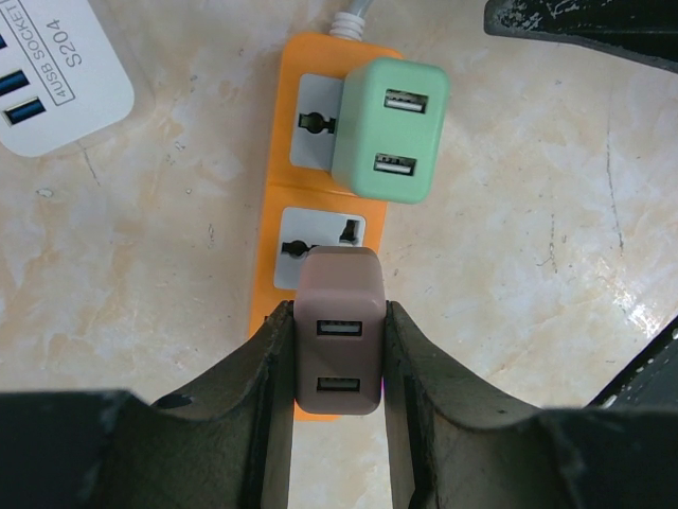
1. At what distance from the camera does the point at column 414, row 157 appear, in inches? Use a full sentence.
Looking through the camera, the point at column 414, row 157 is about 5.3 in away.
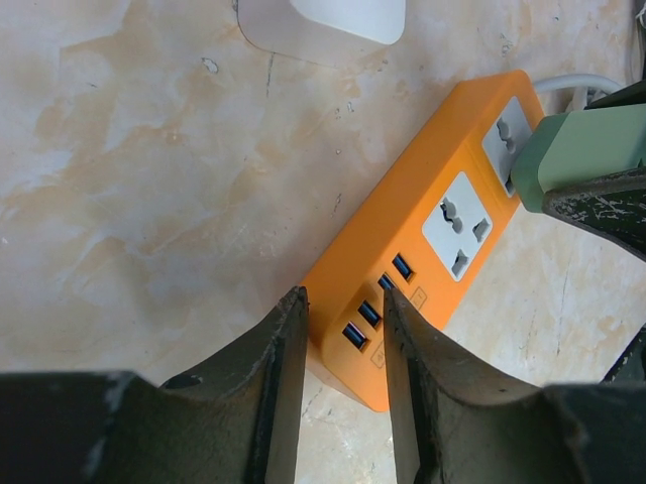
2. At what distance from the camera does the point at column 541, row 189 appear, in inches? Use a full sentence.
Looking through the camera, the point at column 541, row 189 is about 6.6 in away.
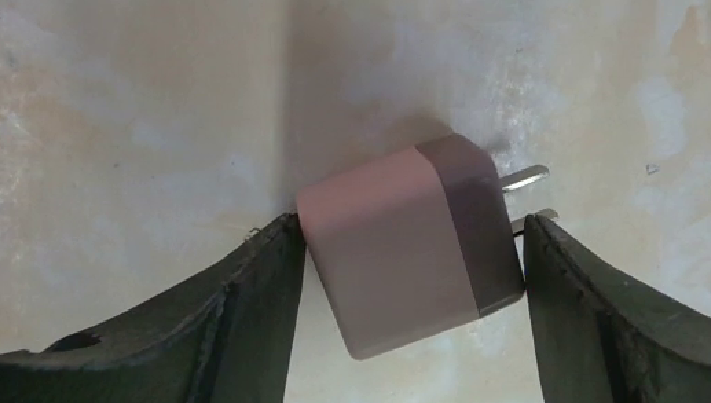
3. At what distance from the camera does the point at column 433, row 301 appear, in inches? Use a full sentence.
Looking through the camera, the point at column 433, row 301 is about 5.4 in away.
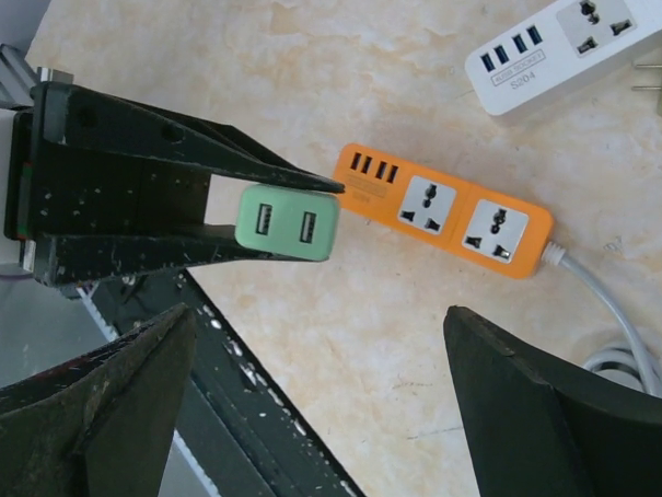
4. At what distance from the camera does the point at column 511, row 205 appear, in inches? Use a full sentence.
Looking through the camera, the point at column 511, row 205 is about 11.9 in away.
